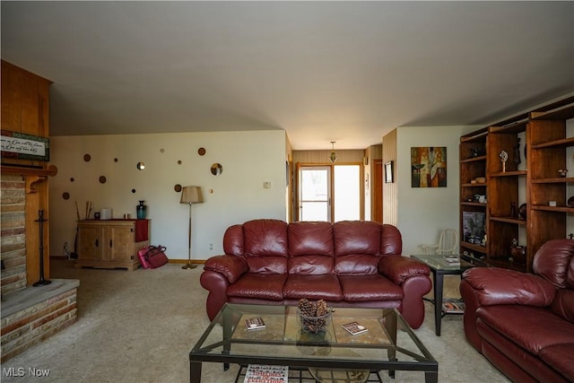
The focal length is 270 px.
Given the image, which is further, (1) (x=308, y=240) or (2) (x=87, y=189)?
(2) (x=87, y=189)

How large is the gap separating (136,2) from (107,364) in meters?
2.51

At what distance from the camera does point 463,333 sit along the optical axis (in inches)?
96.7

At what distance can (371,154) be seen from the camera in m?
6.82

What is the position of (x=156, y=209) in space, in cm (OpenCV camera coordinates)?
(-250, 34, 517)

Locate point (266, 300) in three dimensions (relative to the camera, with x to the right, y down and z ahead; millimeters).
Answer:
(-186, 1002, 2492)

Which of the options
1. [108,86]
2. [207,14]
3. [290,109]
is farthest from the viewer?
[290,109]

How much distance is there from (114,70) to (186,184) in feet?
9.12

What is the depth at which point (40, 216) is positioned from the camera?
2.68 m

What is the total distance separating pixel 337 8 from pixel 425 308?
301 centimetres

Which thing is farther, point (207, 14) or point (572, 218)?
point (572, 218)

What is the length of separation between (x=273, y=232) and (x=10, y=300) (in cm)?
239

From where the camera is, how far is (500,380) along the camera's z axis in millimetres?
1820

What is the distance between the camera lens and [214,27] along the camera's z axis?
1887 millimetres

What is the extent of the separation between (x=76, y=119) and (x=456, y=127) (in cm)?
622

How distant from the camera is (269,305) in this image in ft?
7.70

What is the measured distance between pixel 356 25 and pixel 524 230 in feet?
12.1

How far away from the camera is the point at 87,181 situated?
5.29 m

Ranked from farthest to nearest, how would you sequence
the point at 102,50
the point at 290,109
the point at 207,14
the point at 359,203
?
1. the point at 359,203
2. the point at 290,109
3. the point at 102,50
4. the point at 207,14

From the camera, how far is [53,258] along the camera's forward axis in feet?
17.2

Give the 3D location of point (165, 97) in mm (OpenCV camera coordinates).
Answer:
(-1473, -1141, 3271)

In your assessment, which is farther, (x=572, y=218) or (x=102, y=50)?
(x=572, y=218)

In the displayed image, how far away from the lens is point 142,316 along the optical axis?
284 cm
